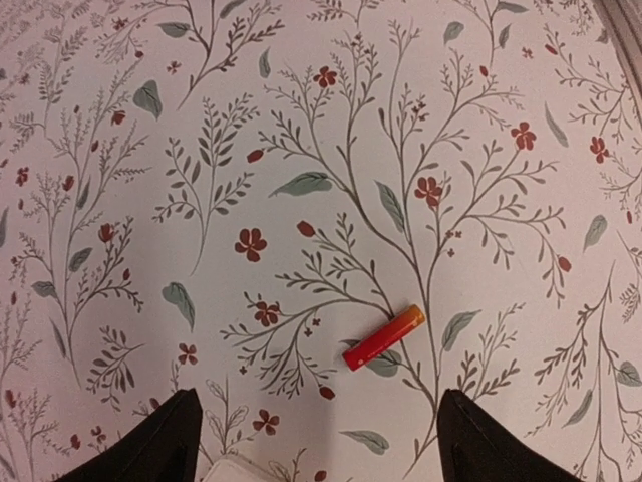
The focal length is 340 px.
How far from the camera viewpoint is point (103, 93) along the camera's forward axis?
197 millimetres

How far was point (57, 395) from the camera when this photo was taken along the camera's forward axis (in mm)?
166

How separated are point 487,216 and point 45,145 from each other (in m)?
0.301

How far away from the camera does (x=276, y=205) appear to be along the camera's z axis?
0.175 m

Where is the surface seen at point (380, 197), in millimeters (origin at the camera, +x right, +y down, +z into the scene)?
(32, -20, 172)

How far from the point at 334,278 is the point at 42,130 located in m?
0.247

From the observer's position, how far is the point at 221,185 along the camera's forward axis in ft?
0.586

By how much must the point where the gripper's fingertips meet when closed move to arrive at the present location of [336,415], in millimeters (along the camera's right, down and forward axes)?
(9, 37, 64)

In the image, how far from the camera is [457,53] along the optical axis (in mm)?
184

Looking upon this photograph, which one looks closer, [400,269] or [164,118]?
[400,269]

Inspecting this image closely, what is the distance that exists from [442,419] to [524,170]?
146mm

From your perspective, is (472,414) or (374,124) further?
(374,124)

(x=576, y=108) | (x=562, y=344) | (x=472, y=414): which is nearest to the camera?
(x=472, y=414)

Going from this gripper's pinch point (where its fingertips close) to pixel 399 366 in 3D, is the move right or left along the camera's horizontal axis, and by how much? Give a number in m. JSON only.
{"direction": "right", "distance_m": 0.040}

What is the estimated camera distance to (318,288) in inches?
6.57

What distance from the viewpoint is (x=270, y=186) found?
177 mm

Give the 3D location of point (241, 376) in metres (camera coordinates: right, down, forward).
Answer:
(-0.039, 0.072, 0.162)

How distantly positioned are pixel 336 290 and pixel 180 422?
10.2cm

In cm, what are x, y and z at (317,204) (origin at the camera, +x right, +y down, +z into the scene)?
(0.0, -1.6, 17.4)

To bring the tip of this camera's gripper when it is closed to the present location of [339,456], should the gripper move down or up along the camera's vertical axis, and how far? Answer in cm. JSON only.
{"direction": "down", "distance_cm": 6.2}

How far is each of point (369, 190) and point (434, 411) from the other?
120 millimetres

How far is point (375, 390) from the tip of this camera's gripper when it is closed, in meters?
0.074

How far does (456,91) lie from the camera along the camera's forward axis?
179mm

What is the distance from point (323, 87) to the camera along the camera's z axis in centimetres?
18.4

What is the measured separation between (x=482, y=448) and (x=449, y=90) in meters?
0.182

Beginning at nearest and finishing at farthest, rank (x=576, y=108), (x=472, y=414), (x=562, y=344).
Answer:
(x=472, y=414) < (x=562, y=344) < (x=576, y=108)

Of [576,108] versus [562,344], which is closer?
[562,344]
